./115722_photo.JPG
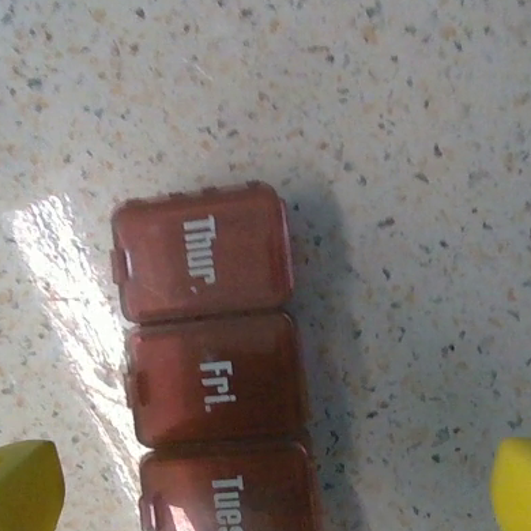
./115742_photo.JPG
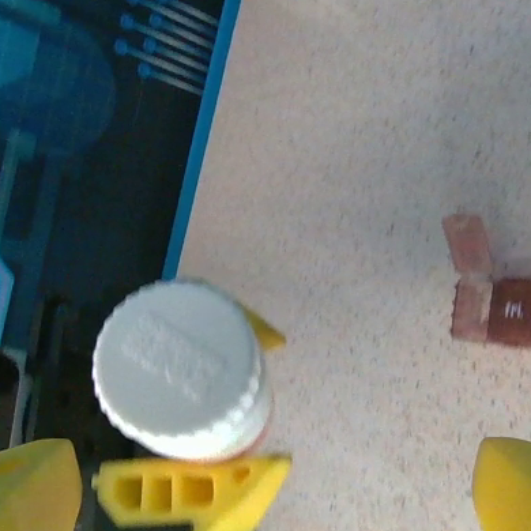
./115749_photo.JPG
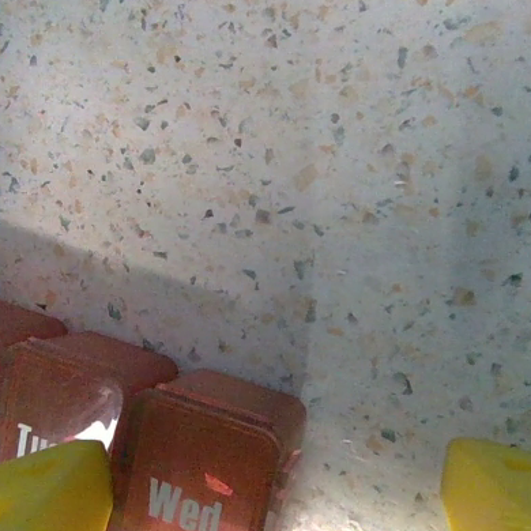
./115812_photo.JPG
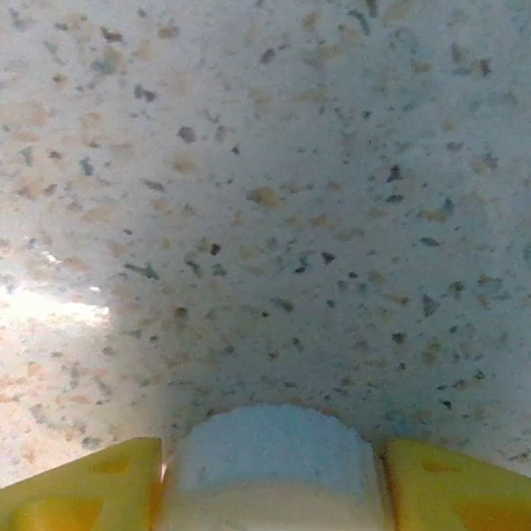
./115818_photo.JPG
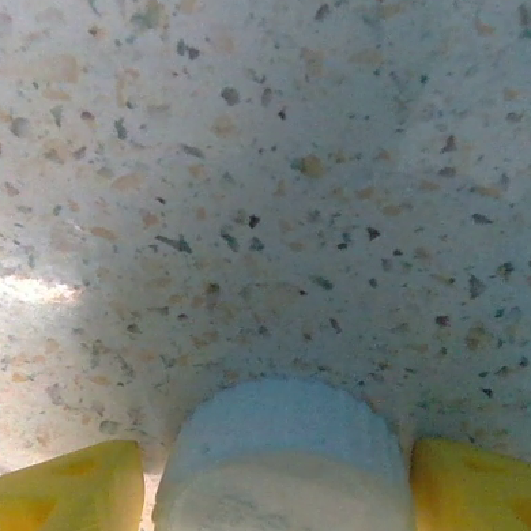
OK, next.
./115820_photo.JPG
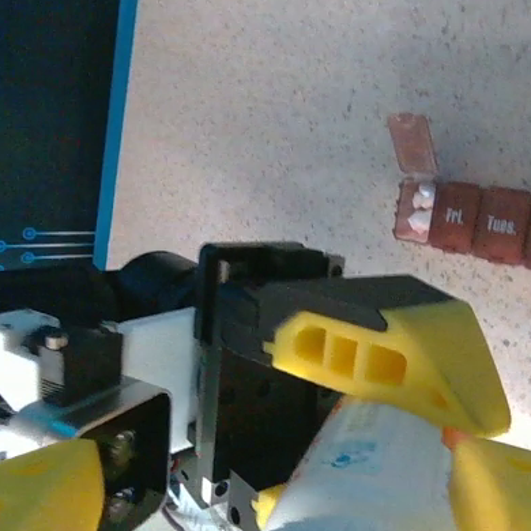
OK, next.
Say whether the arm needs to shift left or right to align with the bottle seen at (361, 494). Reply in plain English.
To reach the bottle seen at (361, 494), the hand has to go right.

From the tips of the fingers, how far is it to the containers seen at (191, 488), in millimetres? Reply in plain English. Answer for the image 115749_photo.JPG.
The straight-line distance between the gripper tips and the containers seen at (191, 488) is 15mm.

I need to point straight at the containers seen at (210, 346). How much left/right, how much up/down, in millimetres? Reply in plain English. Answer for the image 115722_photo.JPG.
The in-plane displacement between the gripper axis and the containers seen at (210, 346) amounts to 15mm to the left and 3mm up.

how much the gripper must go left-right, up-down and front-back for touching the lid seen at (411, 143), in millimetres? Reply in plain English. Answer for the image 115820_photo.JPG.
The TCP reaches the lid seen at (411, 143) after a tool-frame translation of 80mm to the right, 1mm up and 238mm forward.

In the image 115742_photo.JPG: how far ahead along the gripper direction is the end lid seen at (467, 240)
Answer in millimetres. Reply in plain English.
The remaining forward travel before the fingers are even with the end lid seen at (467, 240) is 227mm.

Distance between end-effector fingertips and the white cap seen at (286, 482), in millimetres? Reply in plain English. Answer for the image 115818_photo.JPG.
The distance from the fingertips to the white cap seen at (286, 482) is 19mm.

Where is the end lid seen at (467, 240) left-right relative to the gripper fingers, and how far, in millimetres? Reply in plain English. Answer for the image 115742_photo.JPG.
The lateral offset of the end lid seen at (467, 240) from the gripper fingertips is 118mm to the right.

